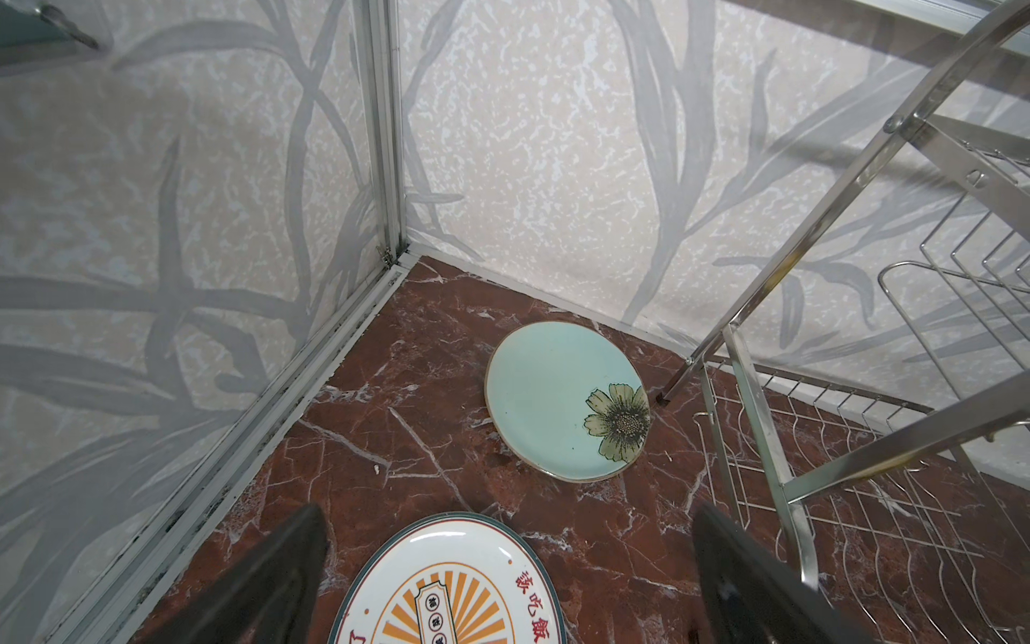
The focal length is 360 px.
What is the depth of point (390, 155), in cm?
47.1
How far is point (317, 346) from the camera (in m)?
0.488
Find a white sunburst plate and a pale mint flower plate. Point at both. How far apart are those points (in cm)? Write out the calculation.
White sunburst plate: at (456, 582), depth ≈ 30.9 cm
Pale mint flower plate: at (566, 394), depth ≈ 44.3 cm
Difference in the image plane ≈ 16.9 cm
Depth difference = 44.3 − 30.9 = 13.4 cm
Total distance = √(difference in the image plane² + depth difference²) = √(16.9² + 13.4²) = 21.6 cm
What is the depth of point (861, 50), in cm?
30.5
